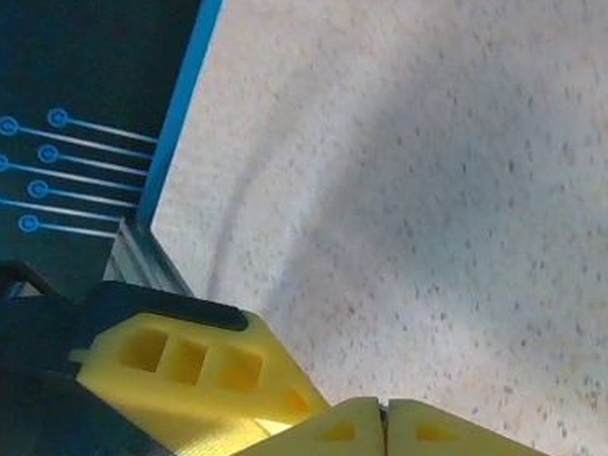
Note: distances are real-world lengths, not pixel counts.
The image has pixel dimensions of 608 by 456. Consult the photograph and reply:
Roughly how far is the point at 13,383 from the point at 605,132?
8.18 inches

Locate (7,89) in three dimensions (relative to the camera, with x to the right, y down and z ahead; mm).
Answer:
(-265, -125, 602)

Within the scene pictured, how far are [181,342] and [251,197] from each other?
0.31 meters

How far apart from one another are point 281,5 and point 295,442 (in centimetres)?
43.8

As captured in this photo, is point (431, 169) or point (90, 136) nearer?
point (431, 169)

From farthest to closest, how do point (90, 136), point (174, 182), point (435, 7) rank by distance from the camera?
point (90, 136) > point (174, 182) > point (435, 7)

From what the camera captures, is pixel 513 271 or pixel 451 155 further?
pixel 451 155

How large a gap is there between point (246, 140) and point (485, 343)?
27.3cm

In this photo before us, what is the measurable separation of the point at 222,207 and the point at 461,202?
0.821 ft

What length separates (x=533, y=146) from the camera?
259mm

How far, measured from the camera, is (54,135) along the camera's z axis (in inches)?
25.09

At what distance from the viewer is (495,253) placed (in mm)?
269

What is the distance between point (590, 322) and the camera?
22.6 cm

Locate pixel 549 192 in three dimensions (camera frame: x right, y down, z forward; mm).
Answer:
(99, -14, 249)

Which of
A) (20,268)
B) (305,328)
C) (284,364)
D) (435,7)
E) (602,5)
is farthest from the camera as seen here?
(305,328)

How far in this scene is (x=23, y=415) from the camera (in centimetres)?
16.0

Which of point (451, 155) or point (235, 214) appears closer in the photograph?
point (451, 155)

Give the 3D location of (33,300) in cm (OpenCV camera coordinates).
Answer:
(-6.7, 1.8, 16.8)

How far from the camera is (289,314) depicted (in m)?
0.40

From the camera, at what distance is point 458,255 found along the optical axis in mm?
287

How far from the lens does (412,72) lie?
1.093ft

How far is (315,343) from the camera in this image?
14.59 inches

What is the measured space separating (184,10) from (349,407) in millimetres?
616
